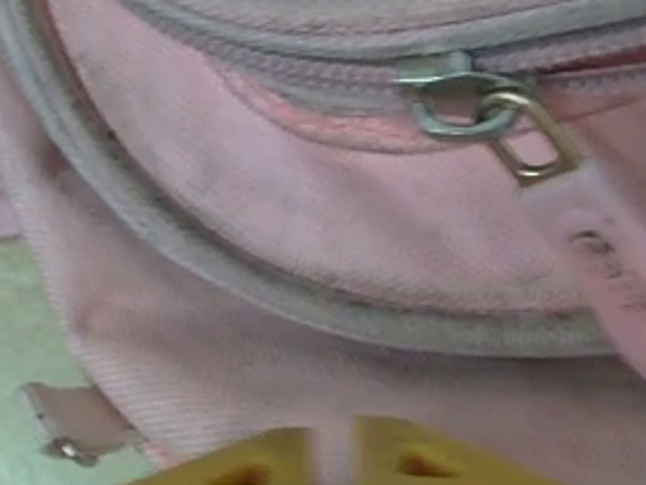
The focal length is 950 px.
Query: What's nearer the camera in this picture, the point at [78, 15] or the point at [577, 308]?
Result: point at [577, 308]
Query: Which of the two, the point at [162, 152] or the point at [298, 61], is further from the camera?
Result: point at [162, 152]
Query: Give me the range from the camera to the point at [174, 13]. (in cm) Number only.
Result: 9.7
Query: What distance is the point at [404, 147] from the camera at in cm? Number only.
Result: 10.6
Query: Say whether the point at [190, 255] is located less than 30 cm from the camera that shot this. Return a boolean.
Result: true
